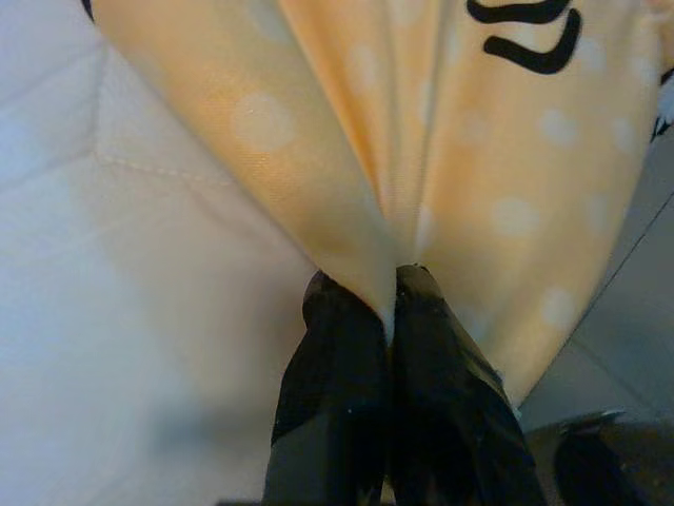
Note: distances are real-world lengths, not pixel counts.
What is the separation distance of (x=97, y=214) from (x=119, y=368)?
3.4 centimetres

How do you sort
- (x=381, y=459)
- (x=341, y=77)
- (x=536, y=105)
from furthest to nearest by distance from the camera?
(x=536, y=105)
(x=341, y=77)
(x=381, y=459)

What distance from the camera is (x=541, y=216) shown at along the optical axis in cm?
10.7

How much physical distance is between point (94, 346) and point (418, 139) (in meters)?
0.084

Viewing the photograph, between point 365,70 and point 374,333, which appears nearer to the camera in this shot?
point 374,333

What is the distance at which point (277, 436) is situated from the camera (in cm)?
5.9

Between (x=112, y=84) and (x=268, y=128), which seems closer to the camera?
(x=268, y=128)

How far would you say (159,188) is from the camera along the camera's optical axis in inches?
3.82

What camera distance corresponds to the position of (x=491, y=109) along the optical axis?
4.21 inches

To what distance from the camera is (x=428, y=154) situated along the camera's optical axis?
0.101m

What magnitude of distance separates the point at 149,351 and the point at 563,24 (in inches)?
5.28

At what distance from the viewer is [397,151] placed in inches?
3.73

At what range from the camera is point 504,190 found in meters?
0.105

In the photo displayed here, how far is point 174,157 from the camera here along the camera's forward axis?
0.095 metres

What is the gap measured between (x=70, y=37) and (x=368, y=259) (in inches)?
3.28

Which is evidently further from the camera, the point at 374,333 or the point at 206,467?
the point at 206,467

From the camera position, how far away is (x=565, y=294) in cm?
11.0

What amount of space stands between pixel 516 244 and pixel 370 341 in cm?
5.7

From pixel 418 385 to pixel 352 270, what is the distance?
2.0 centimetres

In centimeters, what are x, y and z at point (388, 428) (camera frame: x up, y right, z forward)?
(-2.5, 0.7, 6.3)

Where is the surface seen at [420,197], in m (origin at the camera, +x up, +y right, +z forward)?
(0.013, 0.019, 0.099)

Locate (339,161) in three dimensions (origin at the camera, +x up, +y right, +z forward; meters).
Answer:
(0.016, 0.000, 0.075)

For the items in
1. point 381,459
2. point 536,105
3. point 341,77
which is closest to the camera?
point 381,459
